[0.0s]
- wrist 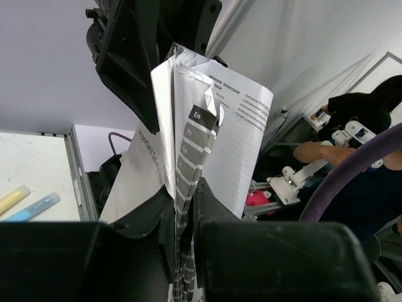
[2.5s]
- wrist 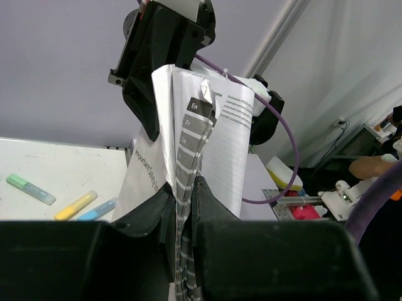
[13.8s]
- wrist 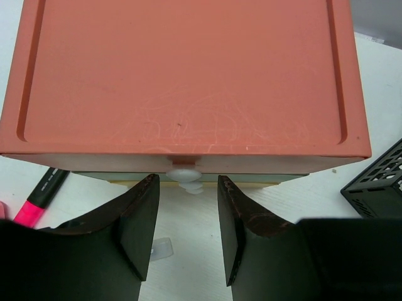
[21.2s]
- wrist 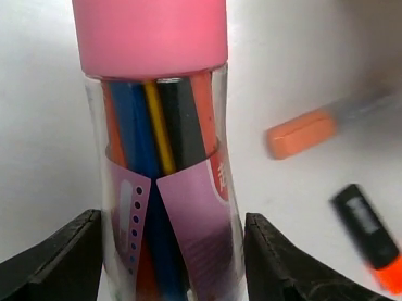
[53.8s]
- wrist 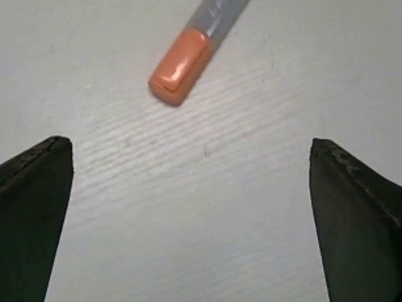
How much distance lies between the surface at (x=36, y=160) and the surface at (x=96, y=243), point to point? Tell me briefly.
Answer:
Somewhere around 19.4 centimetres.
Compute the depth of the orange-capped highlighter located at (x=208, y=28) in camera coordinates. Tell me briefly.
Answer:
31.6 centimetres.
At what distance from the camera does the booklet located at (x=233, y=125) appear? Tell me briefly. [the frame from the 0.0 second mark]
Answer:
That's 16.6 centimetres.
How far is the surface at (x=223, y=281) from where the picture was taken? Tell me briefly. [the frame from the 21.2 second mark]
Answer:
About 13.4 centimetres from the camera.
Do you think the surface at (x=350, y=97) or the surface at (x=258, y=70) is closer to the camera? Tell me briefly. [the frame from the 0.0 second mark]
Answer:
The surface at (x=258, y=70) is closer to the camera.
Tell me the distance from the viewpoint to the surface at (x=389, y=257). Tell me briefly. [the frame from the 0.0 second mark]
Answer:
Somewhere near 148.7 centimetres.
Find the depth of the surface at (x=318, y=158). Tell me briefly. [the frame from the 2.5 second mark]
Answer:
Maybe 275.3 centimetres.
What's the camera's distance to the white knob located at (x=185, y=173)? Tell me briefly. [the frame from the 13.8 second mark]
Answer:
That's 14.6 centimetres.
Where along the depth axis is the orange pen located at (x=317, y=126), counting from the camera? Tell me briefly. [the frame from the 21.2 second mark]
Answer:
Roughly 30.5 centimetres.
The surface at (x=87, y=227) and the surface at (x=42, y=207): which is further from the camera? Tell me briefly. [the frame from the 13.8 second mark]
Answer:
My answer is the surface at (x=42, y=207).
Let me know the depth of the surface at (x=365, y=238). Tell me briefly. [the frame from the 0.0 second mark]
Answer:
The depth is 112.7 centimetres.
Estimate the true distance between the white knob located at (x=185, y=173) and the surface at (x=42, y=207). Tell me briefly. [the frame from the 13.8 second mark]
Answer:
Close to 27.2 centimetres.
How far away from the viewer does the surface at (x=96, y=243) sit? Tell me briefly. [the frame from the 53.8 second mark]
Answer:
About 31.0 centimetres.
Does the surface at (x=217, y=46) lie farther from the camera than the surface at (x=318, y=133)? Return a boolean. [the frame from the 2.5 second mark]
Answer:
False
